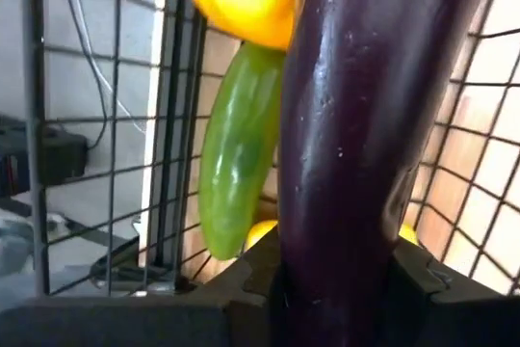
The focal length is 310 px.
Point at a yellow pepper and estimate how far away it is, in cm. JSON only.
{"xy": [255, 19], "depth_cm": 13.8}
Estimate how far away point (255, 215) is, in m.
0.236
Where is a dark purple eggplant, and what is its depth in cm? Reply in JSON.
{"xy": [374, 51], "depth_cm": 5.7}
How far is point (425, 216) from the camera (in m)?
0.227
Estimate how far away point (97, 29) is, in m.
1.091
